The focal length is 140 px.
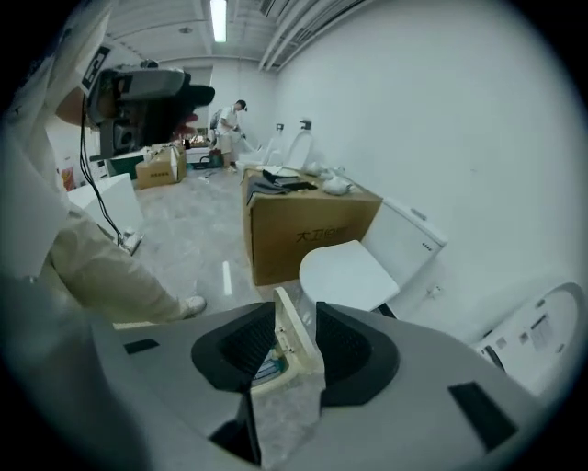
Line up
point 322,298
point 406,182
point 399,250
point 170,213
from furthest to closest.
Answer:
point 170,213 > point 406,182 > point 399,250 > point 322,298

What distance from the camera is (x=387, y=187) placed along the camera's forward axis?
0.77 meters

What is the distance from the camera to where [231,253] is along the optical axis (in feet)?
3.47

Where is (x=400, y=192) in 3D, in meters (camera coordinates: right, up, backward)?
(0.631, 0.251, -0.700)

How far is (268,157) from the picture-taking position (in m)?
2.03

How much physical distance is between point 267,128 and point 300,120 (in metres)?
1.52

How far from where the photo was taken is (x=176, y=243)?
100.2cm

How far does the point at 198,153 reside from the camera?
9.295ft

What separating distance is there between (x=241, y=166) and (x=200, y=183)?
801mm

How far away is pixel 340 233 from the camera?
0.83m

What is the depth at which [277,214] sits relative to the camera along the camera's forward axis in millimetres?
584

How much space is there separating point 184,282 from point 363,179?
1467 millimetres

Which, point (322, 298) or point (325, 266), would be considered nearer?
point (322, 298)

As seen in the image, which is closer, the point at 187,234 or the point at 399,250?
the point at 399,250

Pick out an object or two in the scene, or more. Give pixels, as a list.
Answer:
- upright lid (293, 341)

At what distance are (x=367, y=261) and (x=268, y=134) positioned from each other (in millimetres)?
3618

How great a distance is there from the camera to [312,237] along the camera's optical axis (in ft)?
2.50

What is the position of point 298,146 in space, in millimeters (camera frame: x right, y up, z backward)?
(37, 1004, -1437)
